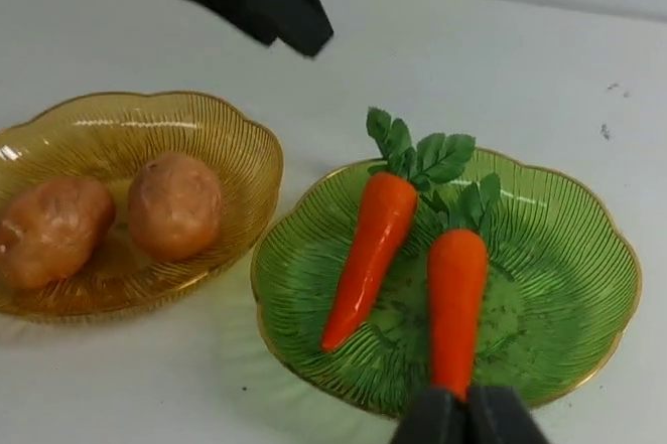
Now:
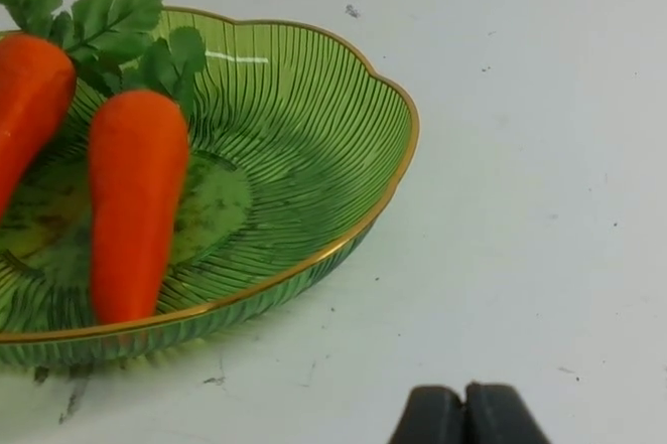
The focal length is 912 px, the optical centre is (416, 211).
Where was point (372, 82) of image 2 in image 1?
[610, 233]
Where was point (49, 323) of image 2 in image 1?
[404, 385]
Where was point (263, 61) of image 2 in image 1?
[537, 202]
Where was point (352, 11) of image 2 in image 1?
[605, 132]
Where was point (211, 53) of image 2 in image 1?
[504, 191]
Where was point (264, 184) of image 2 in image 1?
[532, 297]
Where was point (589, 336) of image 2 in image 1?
out of view
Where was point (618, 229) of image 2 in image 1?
out of view
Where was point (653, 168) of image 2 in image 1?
out of view
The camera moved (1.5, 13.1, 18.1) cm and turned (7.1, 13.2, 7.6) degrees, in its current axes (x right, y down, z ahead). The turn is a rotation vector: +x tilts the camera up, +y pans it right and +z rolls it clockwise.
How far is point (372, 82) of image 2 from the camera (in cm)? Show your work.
Match in image 1: (610, 233)
Lens distortion: small
Without the rotation = (610, 233) rotated by (-7.1, -13.2, -7.6) degrees = (407, 334)
Shift in y = 334 - 82 = 252 px
Pixels from centre = 334 - 211 = 123 px
Depth = (focal length · move down - pixels from centre · move ahead) / shift = (912 · 13.1 - 123 · 18.1) / 252 = (11947.2 - 2226.3) / 252 = 9720.9 / 252 = 38.6 cm
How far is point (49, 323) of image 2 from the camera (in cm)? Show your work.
Match in image 1: (404, 385)
Lens distortion: small
Without the rotation = (404, 385) rotated by (-7.1, -13.2, -7.6) degrees = (219, 527)
Shift in y = 527 - 323 = 204 px
Pixels from centre = 527 - 211 = 316 px
Depth = (focal length · move down - pixels from centre · move ahead) / shift = (912 · 13.1 - 316 · 18.1) / 204 = (11947.2 - 5719.6) / 204 = 6227.6 / 204 = 30.5 cm
